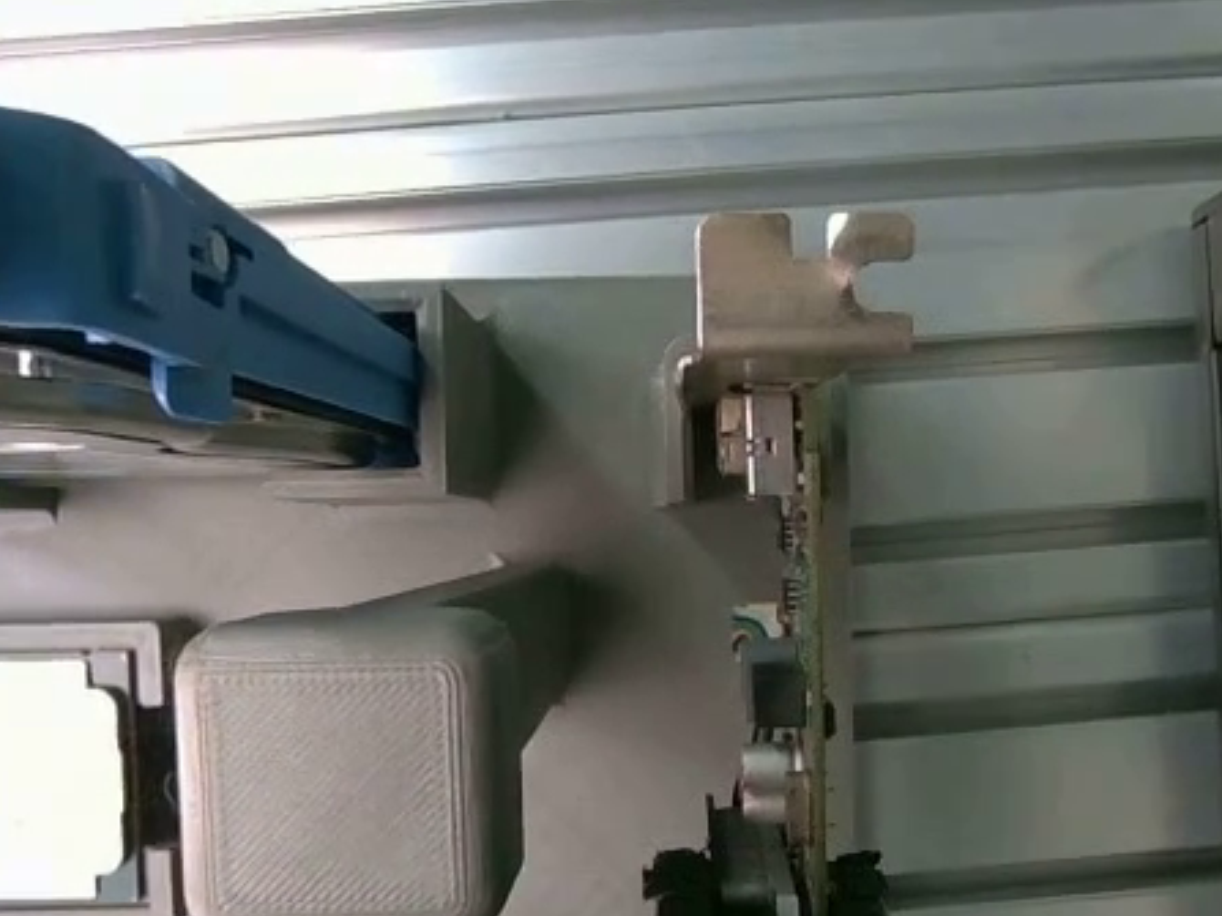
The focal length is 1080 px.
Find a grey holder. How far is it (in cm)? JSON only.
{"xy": [354, 736], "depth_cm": 9.4}
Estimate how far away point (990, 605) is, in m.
0.241
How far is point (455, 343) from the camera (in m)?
0.202
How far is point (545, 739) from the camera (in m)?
0.237
